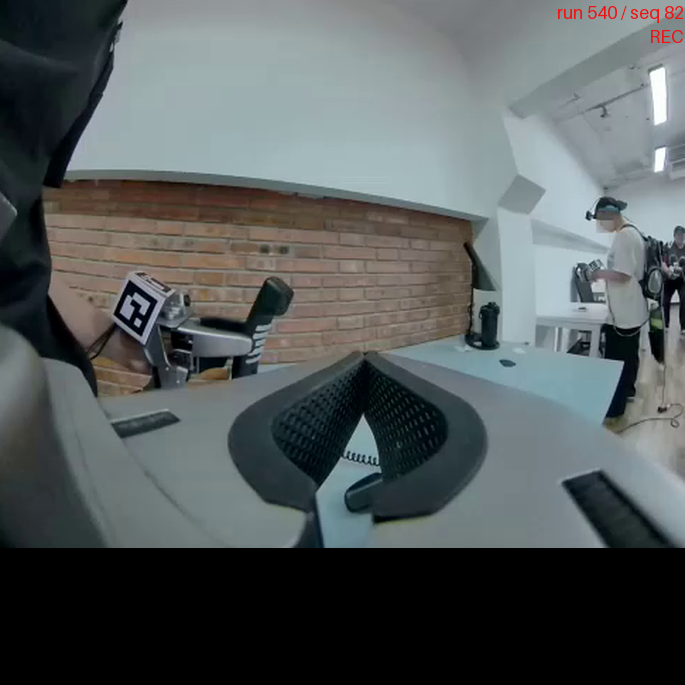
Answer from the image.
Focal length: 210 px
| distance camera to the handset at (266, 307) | 0.276 m |
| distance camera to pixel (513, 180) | 0.790 m |
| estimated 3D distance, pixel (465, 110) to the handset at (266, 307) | 1.451 m |
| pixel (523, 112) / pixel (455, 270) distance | 1.069 m |
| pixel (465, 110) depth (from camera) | 0.920 m |
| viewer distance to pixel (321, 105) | 0.688 m |
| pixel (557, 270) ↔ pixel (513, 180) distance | 1.553 m |
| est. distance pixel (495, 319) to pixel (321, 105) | 1.158 m |
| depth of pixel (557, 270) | 1.524 m |
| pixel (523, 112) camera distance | 0.771 m |
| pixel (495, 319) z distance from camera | 0.791 m |
